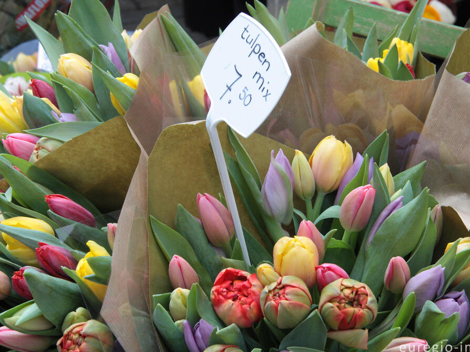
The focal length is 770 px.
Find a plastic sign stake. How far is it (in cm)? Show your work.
Location: (241, 90)
Endpoints: (245, 262), (249, 17)
Size in the image = √((249 − 245)² + (262 − 17)²) = 245 px
True size ≈ 18.3 cm
Depth = focal length × true size / size in the image = 770 × 18.3 / 245 = 57.5 cm
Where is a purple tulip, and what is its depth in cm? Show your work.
Location: (457, 307)
Endpoints: (449, 292), (465, 331)
Size in the image = √((465 − 449)² + (331 − 292)²) = 42 px
True size ≈ 3.2 cm
Depth = focal length × true size / size in the image = 770 × 3.2 / 42 = 58.7 cm
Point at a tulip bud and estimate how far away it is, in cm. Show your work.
Location: (278, 189)
Endpoints: (273, 151), (279, 222)
Size in the image = √((279 − 273)² + (222 − 151)²) = 71 px
True size ≈ 6.0 cm
Depth = focal length × true size / size in the image = 770 × 6.0 / 71 = 65.1 cm
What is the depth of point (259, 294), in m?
0.579
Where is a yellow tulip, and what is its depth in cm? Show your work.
Location: (88, 270)
Endpoints: (90, 240), (101, 301)
Size in the image = √((101 − 90)² + (301 − 240)²) = 62 px
True size ≈ 5.1 cm
Depth = focal length × true size / size in the image = 770 × 5.1 / 62 = 63.3 cm
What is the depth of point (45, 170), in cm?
72.9
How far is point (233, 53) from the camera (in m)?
0.592
